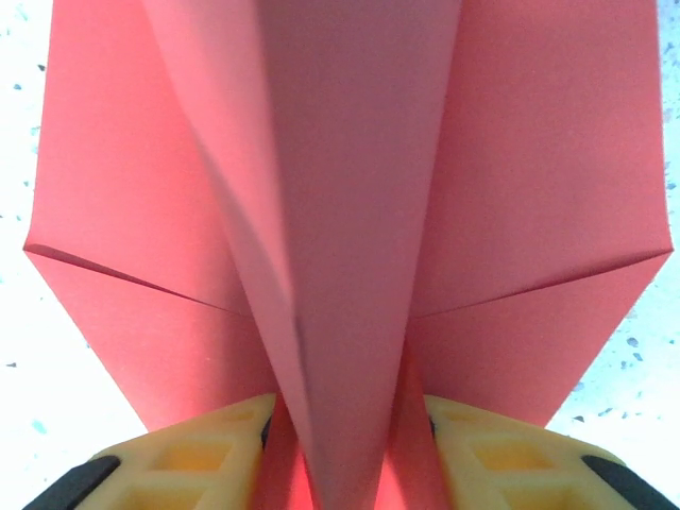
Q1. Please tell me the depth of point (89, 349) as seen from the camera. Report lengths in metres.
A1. 0.091 meters

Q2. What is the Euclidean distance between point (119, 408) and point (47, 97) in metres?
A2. 0.067 meters

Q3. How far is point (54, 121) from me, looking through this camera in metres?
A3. 0.078 meters

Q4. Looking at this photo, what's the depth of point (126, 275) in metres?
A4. 0.085 meters

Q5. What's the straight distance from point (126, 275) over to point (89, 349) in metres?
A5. 0.021 meters

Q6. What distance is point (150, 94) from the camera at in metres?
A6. 0.076 meters

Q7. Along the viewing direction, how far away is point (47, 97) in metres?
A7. 0.077 meters

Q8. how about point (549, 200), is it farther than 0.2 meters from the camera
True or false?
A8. false

